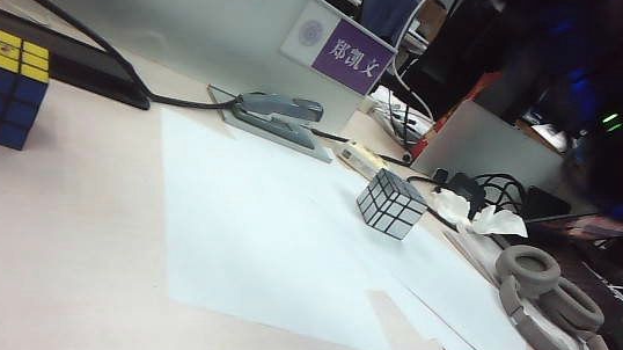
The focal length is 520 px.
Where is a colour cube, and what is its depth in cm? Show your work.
Pixel: (393, 204)
Opposite edges: (367, 187), (414, 224)
Span in pixels = √((414 - 367)² + (224 - 187)²) = 60 px
True span ≈ 7.6 cm
Distance from the camera = focal length × true span / span in pixels = 520 × 7.6 / 60 = 65.9 cm
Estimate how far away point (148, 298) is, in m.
0.343
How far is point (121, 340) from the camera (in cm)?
30.4
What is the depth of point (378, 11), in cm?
352.4
